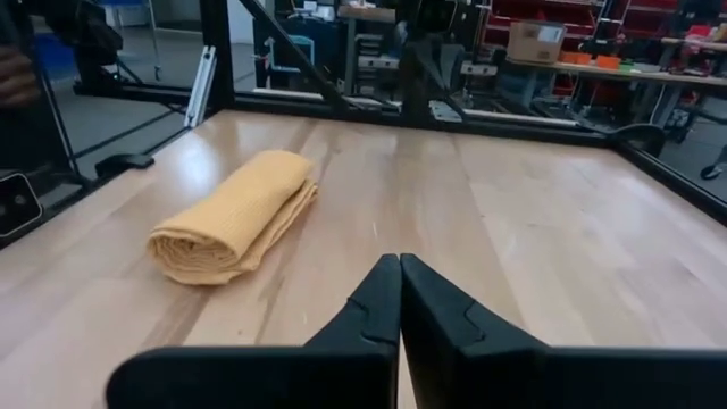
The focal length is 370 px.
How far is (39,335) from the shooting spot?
0.231 meters

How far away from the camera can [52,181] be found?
351 mm

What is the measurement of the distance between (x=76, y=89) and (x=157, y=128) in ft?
0.787

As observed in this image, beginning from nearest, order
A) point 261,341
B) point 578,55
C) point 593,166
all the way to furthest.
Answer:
point 261,341 < point 593,166 < point 578,55

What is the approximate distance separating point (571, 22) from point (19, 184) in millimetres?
3941

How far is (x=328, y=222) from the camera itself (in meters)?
0.373

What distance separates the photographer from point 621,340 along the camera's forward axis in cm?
26.5

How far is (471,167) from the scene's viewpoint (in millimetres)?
529

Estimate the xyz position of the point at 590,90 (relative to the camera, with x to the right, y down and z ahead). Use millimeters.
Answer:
(2066, -1058, 3344)

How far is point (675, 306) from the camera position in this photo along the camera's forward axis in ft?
0.996

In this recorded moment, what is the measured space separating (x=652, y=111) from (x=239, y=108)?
3601 millimetres

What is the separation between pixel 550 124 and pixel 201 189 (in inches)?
24.57

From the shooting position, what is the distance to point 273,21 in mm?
590

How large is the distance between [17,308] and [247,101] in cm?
49.7

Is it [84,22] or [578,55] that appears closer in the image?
[84,22]

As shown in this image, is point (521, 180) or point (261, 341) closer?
point (261, 341)

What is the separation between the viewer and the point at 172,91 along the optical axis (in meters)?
0.674

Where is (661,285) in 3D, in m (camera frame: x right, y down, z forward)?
(0.265, 0.071, 0.325)

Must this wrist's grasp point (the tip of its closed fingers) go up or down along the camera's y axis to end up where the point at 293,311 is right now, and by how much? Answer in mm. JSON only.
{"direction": "down", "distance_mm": 57}

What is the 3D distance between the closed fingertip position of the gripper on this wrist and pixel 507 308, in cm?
21.1

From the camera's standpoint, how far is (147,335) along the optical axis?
0.235 metres

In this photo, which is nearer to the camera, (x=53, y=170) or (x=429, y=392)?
(x=429, y=392)

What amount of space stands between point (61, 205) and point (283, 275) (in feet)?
0.797

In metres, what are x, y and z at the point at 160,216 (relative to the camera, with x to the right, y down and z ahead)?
(-0.198, 0.010, 0.358)

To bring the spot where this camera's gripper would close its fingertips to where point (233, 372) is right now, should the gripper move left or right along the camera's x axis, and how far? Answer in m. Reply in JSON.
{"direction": "left", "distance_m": 0.023}

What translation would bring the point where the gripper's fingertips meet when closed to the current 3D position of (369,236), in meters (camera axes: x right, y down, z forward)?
(-0.005, 0.011, 0.247)

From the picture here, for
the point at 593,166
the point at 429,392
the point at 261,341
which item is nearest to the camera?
the point at 429,392
